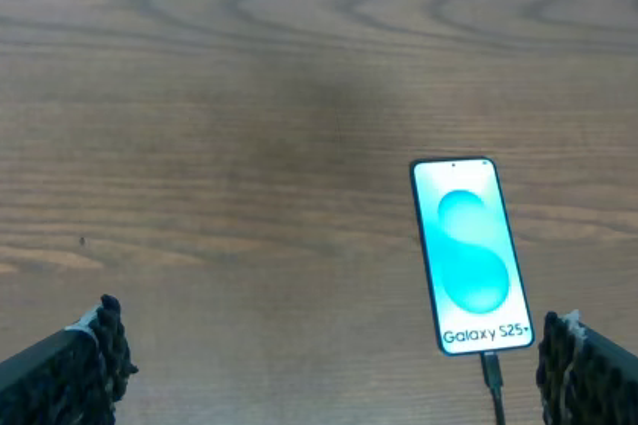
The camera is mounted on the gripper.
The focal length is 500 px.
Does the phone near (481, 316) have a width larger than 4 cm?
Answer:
yes
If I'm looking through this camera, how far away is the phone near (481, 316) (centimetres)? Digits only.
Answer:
37.9
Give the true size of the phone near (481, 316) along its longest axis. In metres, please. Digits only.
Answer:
0.155
